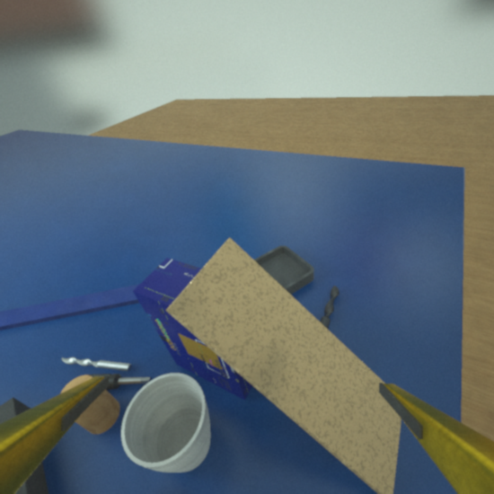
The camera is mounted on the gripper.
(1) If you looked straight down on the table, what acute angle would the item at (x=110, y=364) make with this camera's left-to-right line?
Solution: 11 degrees
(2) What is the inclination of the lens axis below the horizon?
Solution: 39 degrees
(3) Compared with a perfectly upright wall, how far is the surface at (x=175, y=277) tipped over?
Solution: 90 degrees
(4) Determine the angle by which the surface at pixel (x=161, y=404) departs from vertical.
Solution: 9 degrees
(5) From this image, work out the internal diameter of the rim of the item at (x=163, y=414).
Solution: 6 centimeters
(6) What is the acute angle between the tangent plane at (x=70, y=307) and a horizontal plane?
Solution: 1 degree
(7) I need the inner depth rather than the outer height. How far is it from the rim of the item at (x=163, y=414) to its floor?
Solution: 7 centimeters
